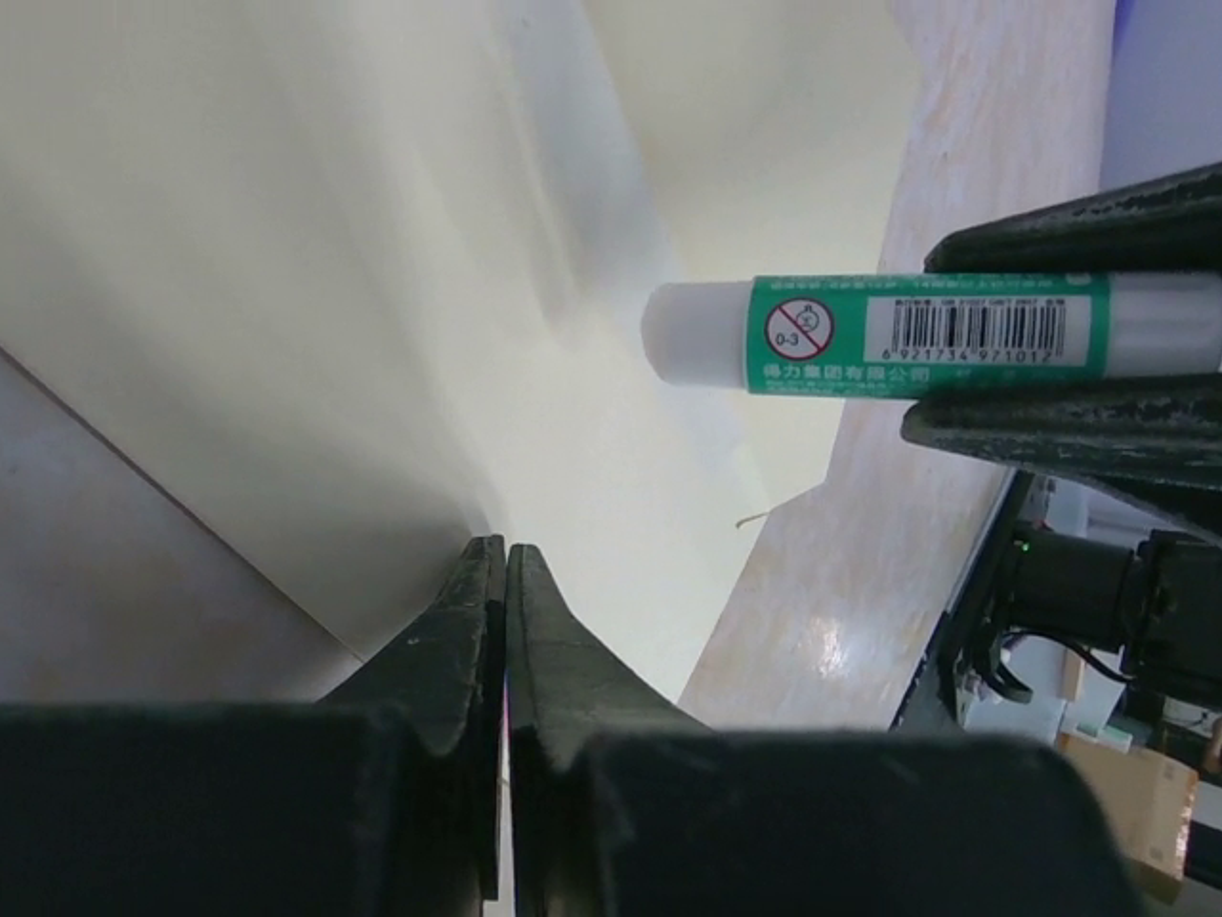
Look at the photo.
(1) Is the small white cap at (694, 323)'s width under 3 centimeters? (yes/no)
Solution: yes
